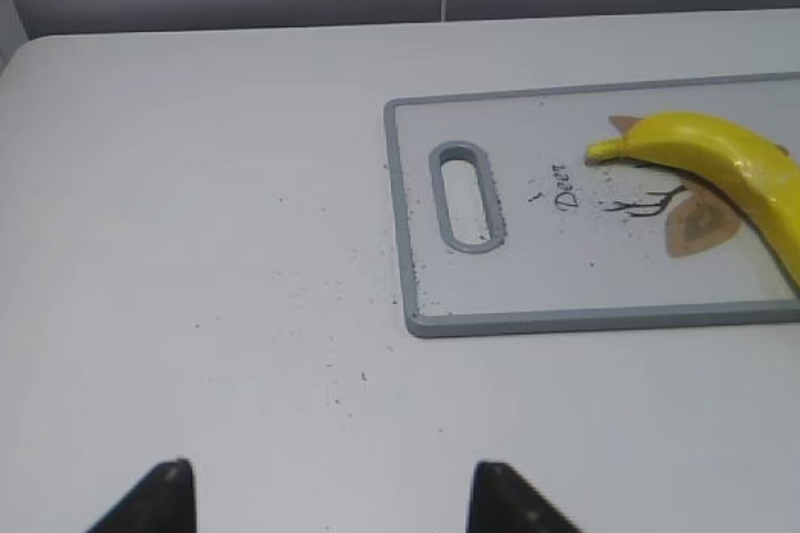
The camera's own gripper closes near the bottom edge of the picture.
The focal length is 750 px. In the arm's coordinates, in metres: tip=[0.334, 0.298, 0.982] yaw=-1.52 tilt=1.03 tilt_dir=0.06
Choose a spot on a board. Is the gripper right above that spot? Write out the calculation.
Board: at (541, 323)
Where the gripper would land: below the picture
Offset right in the picture ≈ 0.119 m
Offset up in the picture ≈ 0.213 m
Picture right, in the arm's axes = (cos(yaw), sin(yaw)) = (cos(-1.52), sin(-1.52)) = (0.051, -0.999)
Picture up, in the arm's axes = (-sin(yaw), cos(yaw)) = (0.999, 0.051)
Move = offset right × picture right + offset up × picture up = 0.119 × (0.051, -0.999) + 0.213 × (0.999, 0.051) = (0.219, -0.108) m
New position = tip + move = (0.334, 0.298) + (0.219, -0.108) = (0.553, 0.190) m
Distance to move = √(0.219² + (-0.108)²) = 0.244 m
Lined up (within 0.02 m)? 0.244 ≥ 0.02, so no
